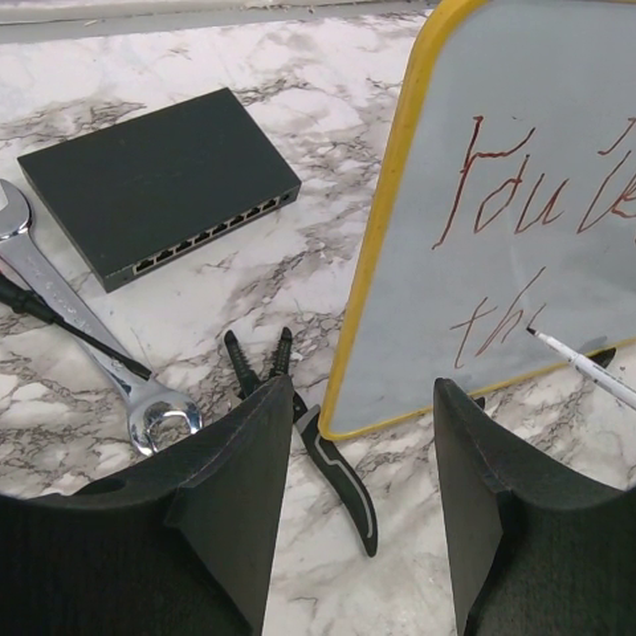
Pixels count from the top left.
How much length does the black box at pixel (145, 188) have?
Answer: 158 mm
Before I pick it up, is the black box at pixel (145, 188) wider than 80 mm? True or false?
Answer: true
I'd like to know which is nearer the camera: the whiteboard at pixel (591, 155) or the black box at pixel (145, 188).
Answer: the whiteboard
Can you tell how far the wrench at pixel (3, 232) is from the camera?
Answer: 329 mm
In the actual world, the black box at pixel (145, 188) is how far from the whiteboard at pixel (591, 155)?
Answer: 289 mm
